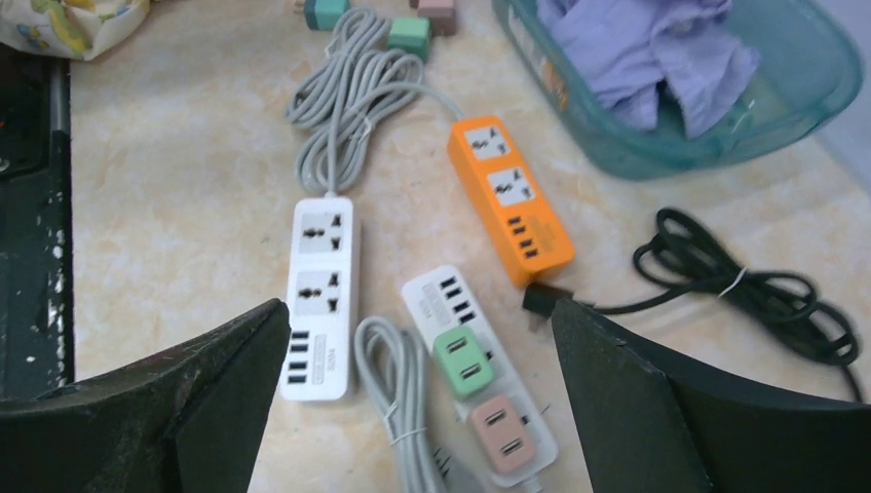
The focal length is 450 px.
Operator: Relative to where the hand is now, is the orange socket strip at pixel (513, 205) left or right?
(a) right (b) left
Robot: a
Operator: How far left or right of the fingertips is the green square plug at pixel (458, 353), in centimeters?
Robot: Right: 1.8 centimeters.
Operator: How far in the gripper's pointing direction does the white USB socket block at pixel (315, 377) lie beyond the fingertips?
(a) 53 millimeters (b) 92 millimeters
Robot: a
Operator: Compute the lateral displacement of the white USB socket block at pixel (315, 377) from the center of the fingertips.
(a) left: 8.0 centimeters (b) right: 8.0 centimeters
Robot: a
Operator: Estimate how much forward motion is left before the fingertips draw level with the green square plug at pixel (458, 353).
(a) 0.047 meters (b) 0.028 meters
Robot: a
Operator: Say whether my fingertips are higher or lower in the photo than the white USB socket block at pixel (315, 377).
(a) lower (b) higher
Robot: b
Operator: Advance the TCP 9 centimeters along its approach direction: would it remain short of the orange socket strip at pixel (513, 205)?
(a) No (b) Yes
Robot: b
